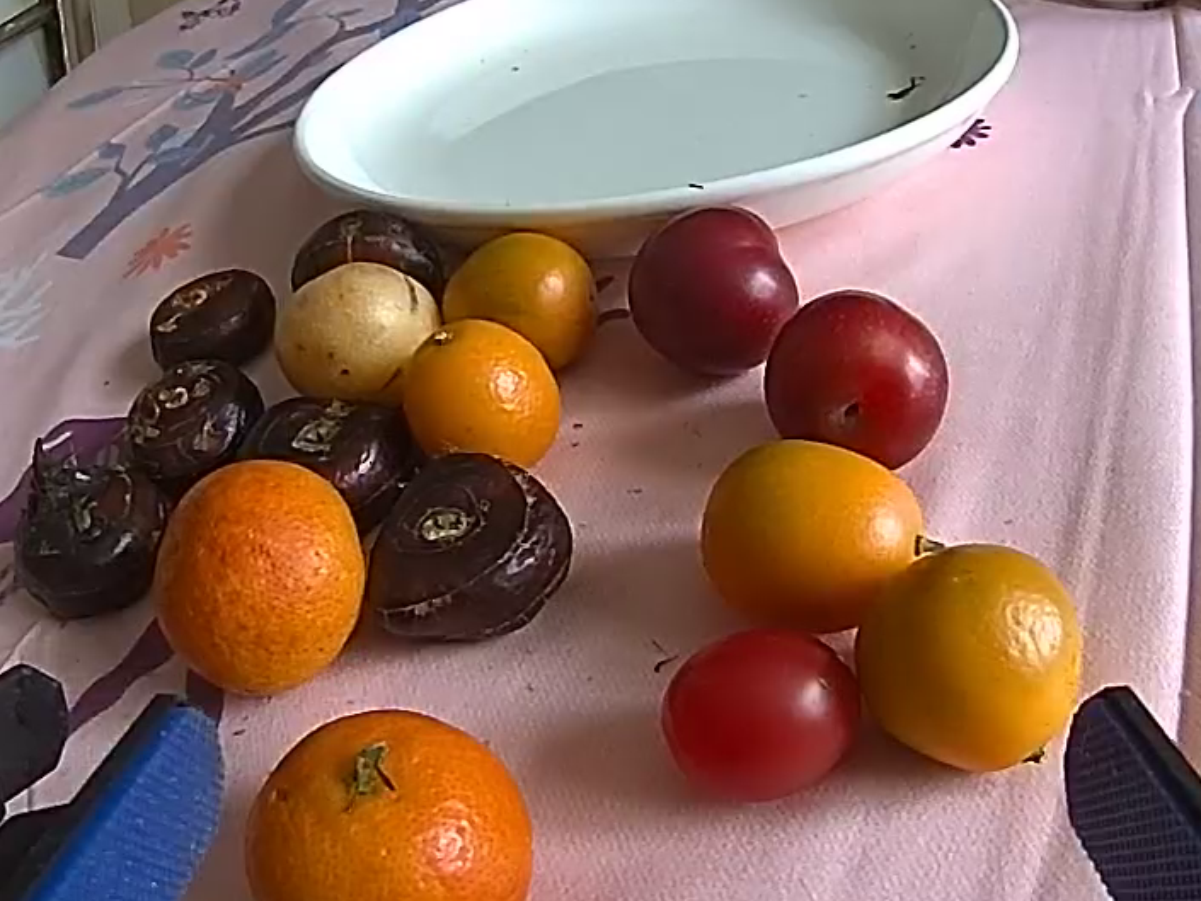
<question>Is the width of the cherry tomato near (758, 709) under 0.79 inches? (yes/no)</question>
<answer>no</answer>
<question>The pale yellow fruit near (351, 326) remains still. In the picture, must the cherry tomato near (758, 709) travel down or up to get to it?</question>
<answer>up</answer>
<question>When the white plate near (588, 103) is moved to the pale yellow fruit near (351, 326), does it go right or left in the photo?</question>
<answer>left</answer>
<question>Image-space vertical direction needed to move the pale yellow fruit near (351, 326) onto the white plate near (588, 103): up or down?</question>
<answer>up</answer>
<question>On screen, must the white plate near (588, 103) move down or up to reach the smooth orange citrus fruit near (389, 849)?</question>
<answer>down</answer>
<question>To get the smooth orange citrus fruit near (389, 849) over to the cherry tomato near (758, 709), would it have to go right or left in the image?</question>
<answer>right</answer>
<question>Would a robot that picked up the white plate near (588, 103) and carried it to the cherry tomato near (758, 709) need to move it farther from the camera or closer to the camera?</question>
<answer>closer</answer>
